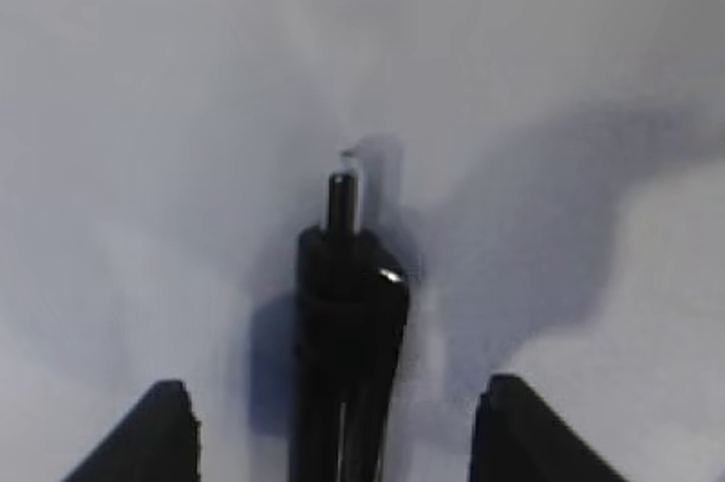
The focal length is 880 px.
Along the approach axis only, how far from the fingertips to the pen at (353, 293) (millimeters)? About 6 millimeters along the axis.
